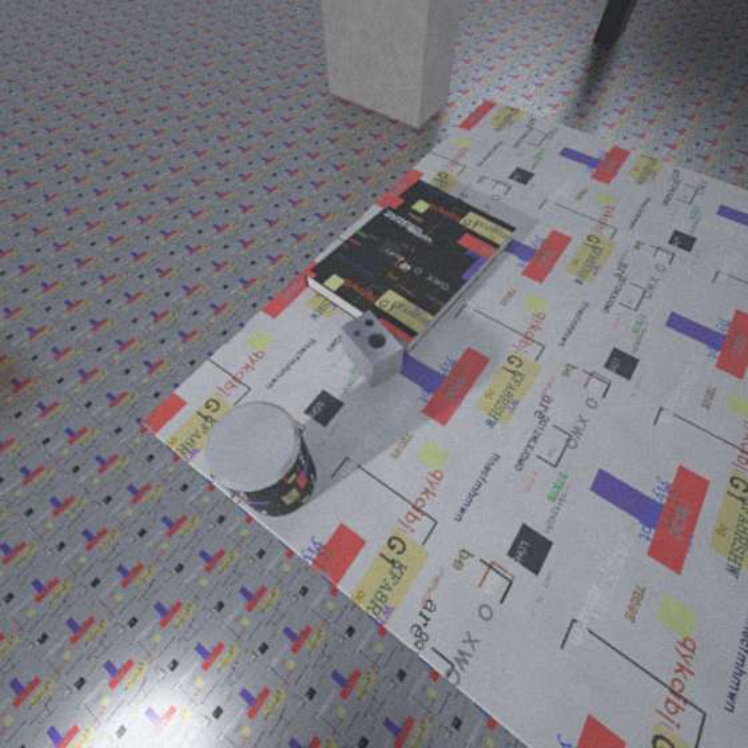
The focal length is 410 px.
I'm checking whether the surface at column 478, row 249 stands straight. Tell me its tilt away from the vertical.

90 deg

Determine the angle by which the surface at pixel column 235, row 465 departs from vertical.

90 deg

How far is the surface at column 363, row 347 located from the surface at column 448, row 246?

21 centimetres

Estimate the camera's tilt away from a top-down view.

29 deg

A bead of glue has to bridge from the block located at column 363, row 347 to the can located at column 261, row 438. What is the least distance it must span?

10 centimetres

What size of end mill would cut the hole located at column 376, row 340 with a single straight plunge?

2 centimetres

